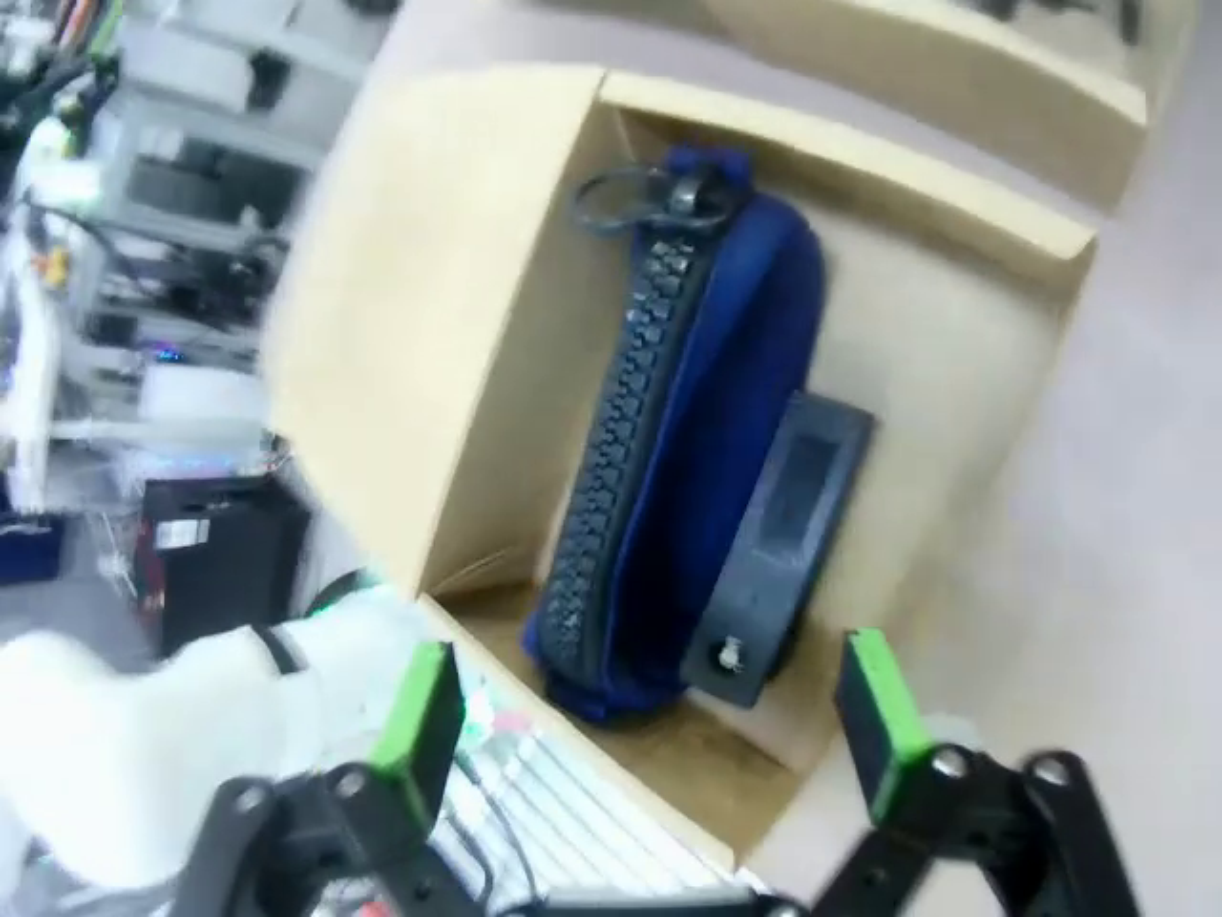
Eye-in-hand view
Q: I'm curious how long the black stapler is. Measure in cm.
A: 12.5 cm
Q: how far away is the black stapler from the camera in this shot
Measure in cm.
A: 25.6 cm
